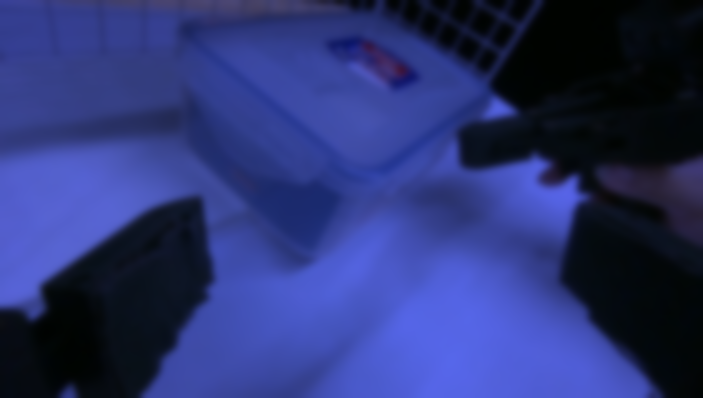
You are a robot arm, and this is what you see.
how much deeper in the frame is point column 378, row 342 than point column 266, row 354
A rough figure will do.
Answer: 1 in
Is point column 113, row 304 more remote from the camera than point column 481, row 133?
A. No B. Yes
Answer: A. No
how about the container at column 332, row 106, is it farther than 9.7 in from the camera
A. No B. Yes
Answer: A. No
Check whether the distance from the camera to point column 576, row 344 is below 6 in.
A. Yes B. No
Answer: B. No
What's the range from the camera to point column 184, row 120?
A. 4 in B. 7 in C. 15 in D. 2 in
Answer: B. 7 in
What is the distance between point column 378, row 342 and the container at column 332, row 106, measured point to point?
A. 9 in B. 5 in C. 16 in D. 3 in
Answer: B. 5 in
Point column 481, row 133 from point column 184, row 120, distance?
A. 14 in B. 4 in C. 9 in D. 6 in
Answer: D. 6 in
